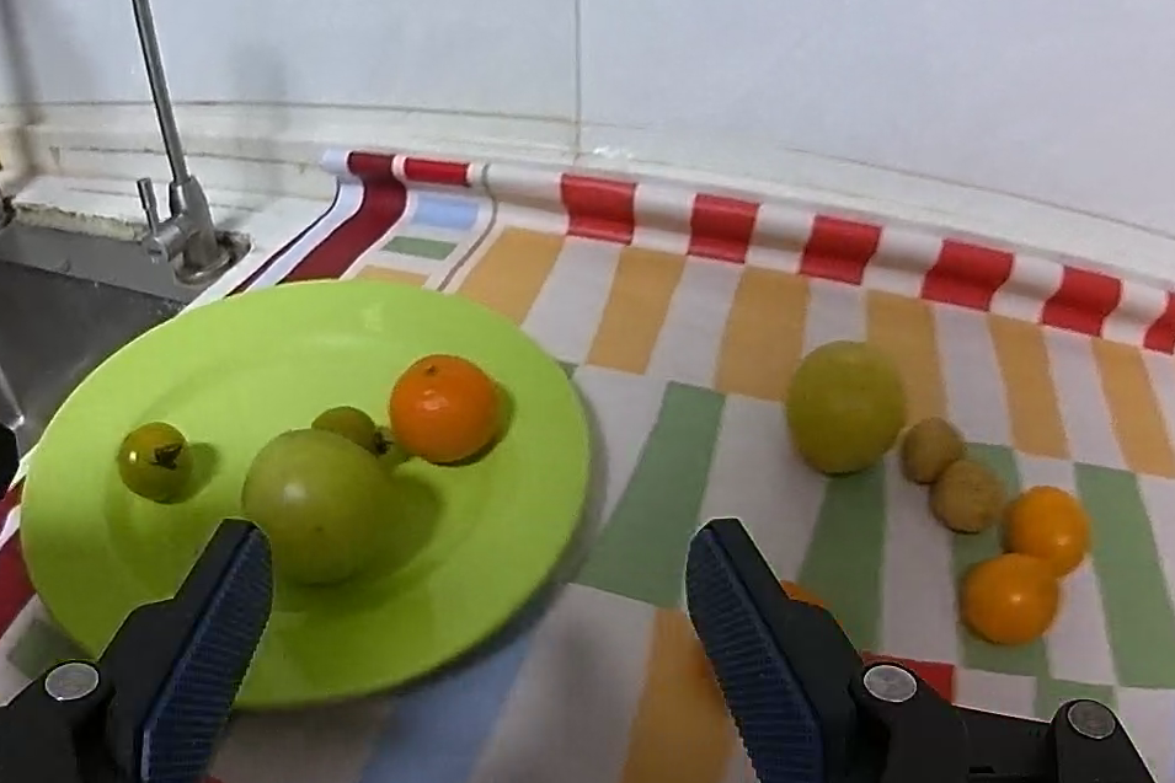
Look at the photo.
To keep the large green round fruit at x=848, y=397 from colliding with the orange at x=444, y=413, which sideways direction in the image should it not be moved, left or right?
left
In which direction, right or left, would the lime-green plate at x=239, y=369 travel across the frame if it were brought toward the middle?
right
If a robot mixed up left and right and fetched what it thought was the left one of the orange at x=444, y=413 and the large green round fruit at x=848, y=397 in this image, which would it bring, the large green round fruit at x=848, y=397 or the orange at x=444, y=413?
the large green round fruit
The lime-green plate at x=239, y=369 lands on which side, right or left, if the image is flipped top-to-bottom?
left
